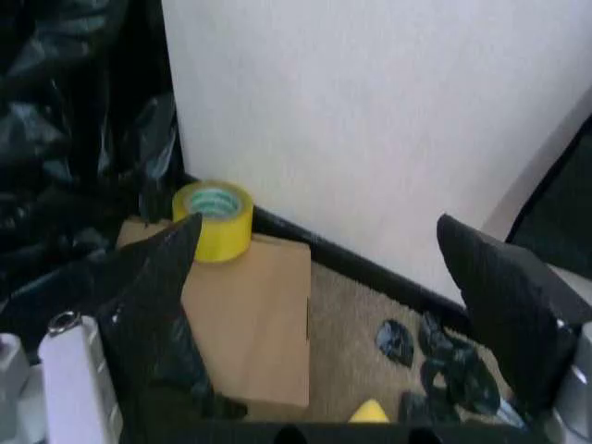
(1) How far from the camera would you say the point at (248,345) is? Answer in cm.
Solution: 40.8
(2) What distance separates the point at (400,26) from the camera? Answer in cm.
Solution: 29.3
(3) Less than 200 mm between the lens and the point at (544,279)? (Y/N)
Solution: Y
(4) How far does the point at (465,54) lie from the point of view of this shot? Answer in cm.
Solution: 28.8
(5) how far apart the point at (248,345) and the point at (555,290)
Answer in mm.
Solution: 372
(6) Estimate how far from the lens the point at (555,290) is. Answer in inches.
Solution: 3.1
